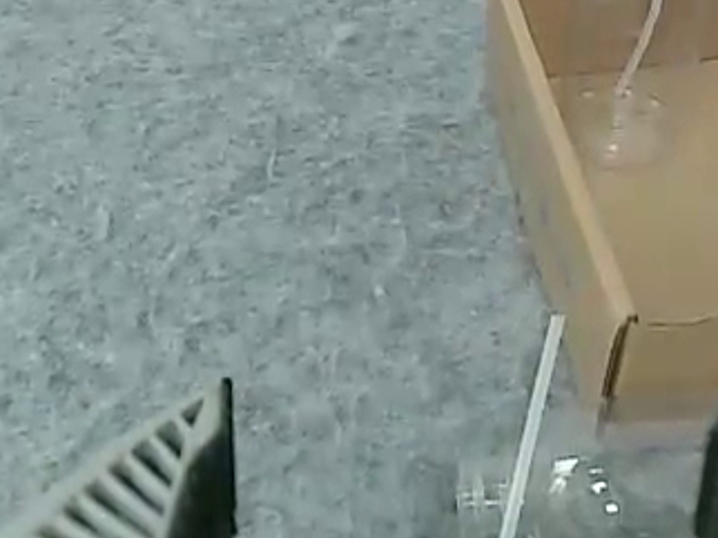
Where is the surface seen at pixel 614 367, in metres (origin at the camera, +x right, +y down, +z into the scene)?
(0.066, 0.025, 0.261)

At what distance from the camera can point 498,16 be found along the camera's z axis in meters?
0.353

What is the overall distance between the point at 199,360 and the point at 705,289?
0.544 feet

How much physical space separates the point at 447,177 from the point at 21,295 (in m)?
0.156

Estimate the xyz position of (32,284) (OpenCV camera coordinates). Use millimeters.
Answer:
(-113, 5, 348)

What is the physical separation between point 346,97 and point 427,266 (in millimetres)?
98

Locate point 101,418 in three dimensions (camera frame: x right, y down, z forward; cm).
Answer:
(-7.9, 4.6, 30.8)

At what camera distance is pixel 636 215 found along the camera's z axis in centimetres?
35.3

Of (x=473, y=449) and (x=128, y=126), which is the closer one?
(x=473, y=449)

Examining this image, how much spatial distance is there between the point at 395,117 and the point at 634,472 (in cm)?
17.7

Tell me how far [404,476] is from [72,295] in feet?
0.441

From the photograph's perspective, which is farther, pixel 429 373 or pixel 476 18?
pixel 476 18

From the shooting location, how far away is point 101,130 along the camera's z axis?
402mm

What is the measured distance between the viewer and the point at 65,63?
433 mm

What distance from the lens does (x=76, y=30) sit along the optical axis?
0.449m

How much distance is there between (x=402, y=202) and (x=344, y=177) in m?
0.026

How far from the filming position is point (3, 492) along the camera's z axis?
295mm

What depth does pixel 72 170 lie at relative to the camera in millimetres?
386

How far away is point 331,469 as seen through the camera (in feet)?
0.951

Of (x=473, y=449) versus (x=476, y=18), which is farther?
(x=476, y=18)

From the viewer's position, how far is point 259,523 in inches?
11.05
